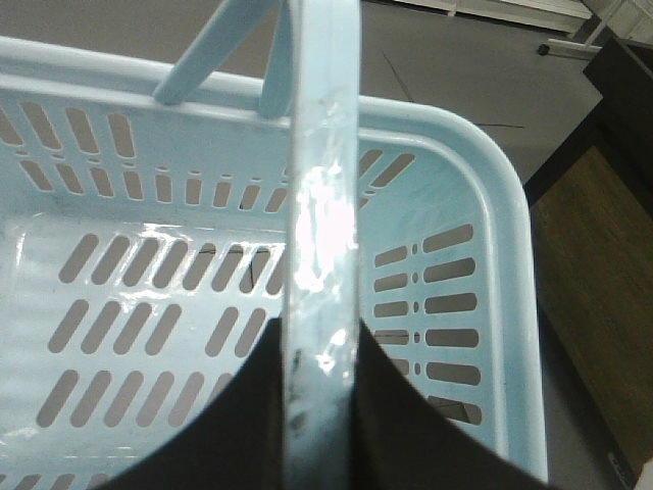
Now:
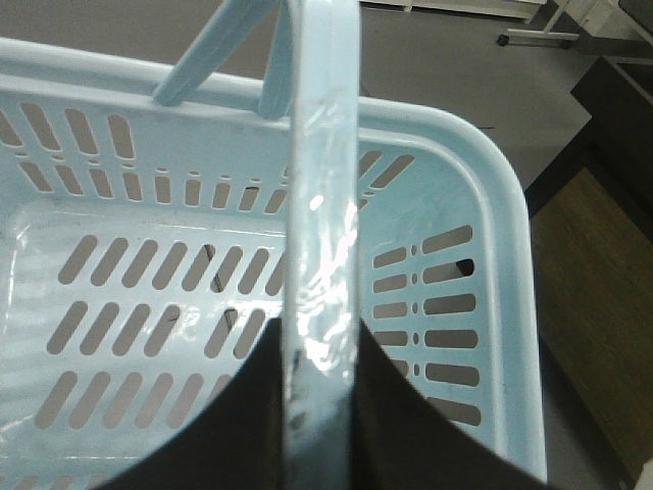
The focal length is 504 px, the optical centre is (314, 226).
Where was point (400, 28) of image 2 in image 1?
[441, 31]
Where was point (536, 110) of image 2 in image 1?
[569, 116]
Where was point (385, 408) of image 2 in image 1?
on the gripper
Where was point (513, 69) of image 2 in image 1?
[550, 77]
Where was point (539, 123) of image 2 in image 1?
[570, 128]
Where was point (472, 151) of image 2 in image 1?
moved
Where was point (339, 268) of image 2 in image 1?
moved
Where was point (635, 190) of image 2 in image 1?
[636, 165]
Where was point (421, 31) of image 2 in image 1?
[462, 35]
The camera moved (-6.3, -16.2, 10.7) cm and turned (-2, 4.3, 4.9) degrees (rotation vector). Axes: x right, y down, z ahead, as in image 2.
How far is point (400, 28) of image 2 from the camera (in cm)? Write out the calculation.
Match in image 1: (441, 31)
Lens distortion: small
Corrected for the turn = (441, 31) rotated by (2, -4.3, -4.9) degrees = (385, 5)
Parallax in y = 5 − 28 = -23 px
Pixels from centre = 5 − 226 = -221 px
Depth = (focal length × move down − pixels from centre × move ahead) / parallax = (504 × (-16.2) − (-221) × 10.7) / (-23) = (-8164.8 − (-2364.7)) / (-23) = -5800.1 / (-23) = 252.2 cm
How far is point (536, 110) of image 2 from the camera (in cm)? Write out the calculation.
Match in image 1: (569, 116)
Lens distortion: small
Corrected for the turn = (569, 116) rotated by (2, -4.3, -4.9) degrees = (515, 82)
Parallax in y = 82 − 110 = -28 px
Pixels from centre = 82 − 226 = -144 px
Depth = (focal length × move down − pixels from centre × move ahead) / parallax = (504 × (-16.2) − (-144) × 10.7) / (-28) = (-8164.8 − (-1540.8)) / (-28) = -6624 / (-28) = 236.6 cm
